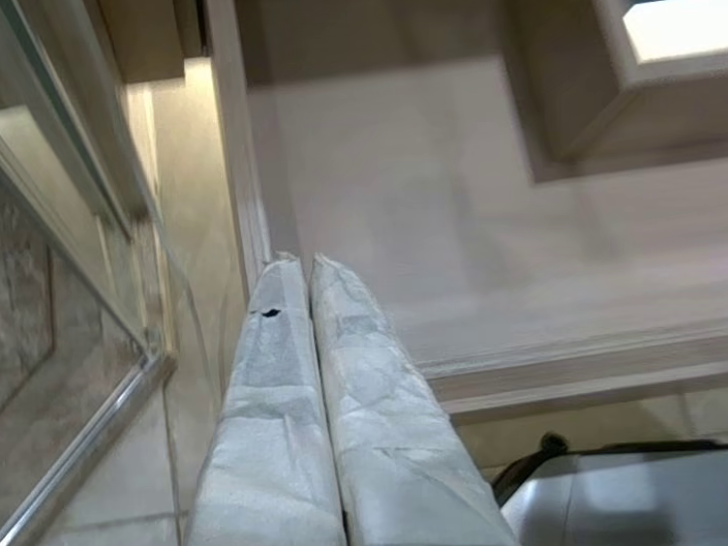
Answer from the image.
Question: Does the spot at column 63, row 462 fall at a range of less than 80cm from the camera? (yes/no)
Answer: yes

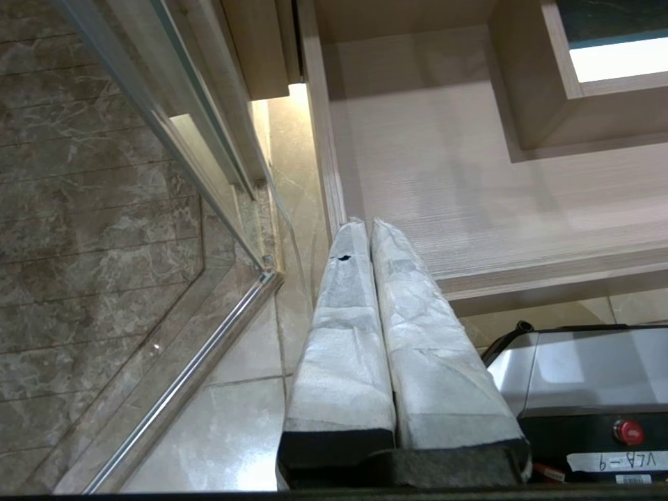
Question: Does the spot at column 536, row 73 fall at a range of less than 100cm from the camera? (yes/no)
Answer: yes

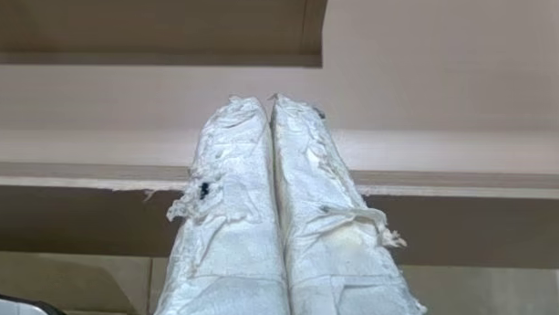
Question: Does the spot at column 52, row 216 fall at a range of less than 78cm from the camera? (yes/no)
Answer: yes

